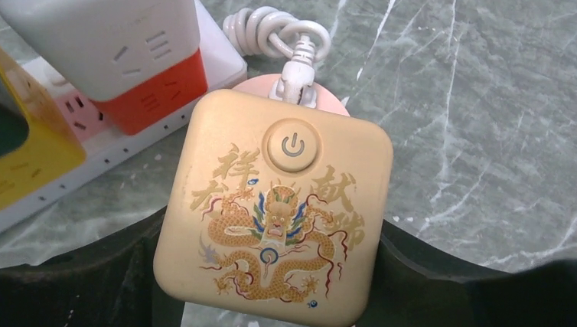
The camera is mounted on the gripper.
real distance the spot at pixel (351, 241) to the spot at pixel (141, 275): 5.6 cm
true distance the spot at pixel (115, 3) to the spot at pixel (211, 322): 18.2 cm
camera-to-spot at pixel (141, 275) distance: 8.5 cm
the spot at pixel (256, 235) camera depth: 8.6 cm
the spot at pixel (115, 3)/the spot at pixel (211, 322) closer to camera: the spot at pixel (115, 3)
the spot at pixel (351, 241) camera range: 8.8 cm
